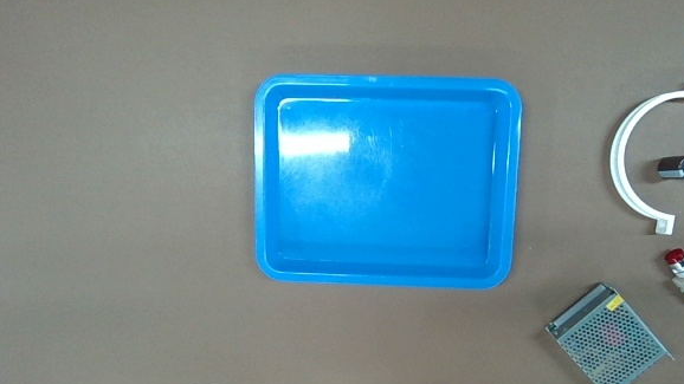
### I need the width of the blue tray seen at <387, 174>. Answer in centimeters. A rough figure will do. Just the number.
33

### Let me know the depth of the capacitor seen at <679, 166>. Answer in centimeters. A rough figure will do. Just the number.
55

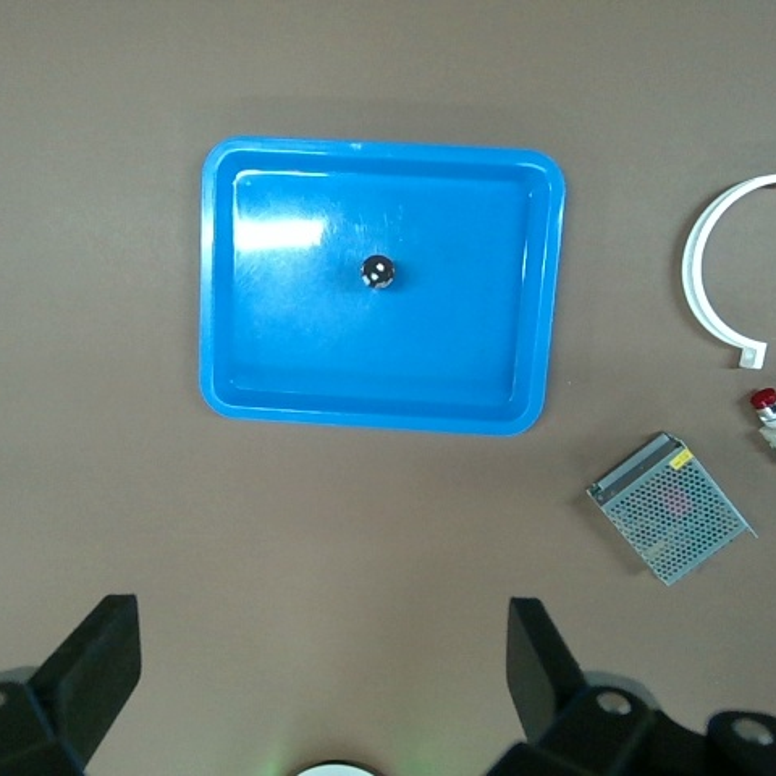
### Let me know the depth of the blue tray seen at <434, 351>. Answer in centimeters. A rough figure will do. Just the number.
62

